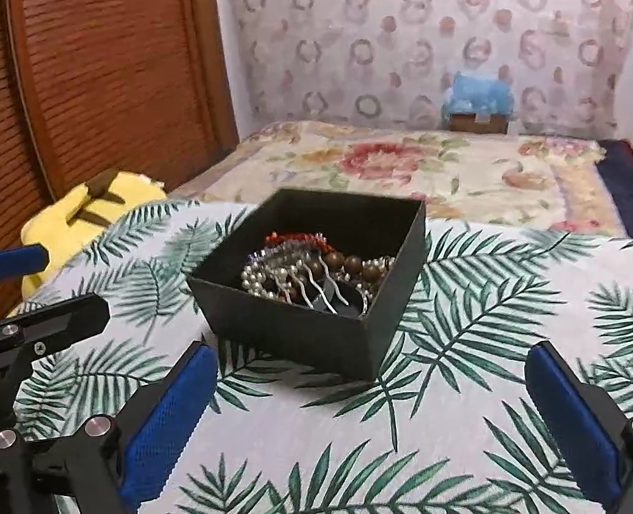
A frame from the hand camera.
How far does the spot at column 499, row 0 lie from the point of view of this shot? Tell me briefly. Roughly 4.8 ft from the viewpoint.
Assess if the spot at column 368, row 415 is at a larger distance from the camera than the spot at column 158, row 448. yes
Where along the depth axis is the spot at column 617, row 56, counting from the camera? Answer in a sentence. Its depth is about 4.3 ft.
Which one is deeper in the image, the spot at column 80, row 214 or the spot at column 448, row 17? Answer in a sentence. The spot at column 448, row 17, it's more distant.
Give me the direct distance from the spot at column 499, row 0 to the spot at column 356, row 49. Tell me briefly. About 2.7 ft.
I want to know how far the spot at column 356, row 49 is from the camera. Tell me briefly. Roughly 6.2 ft from the viewpoint.
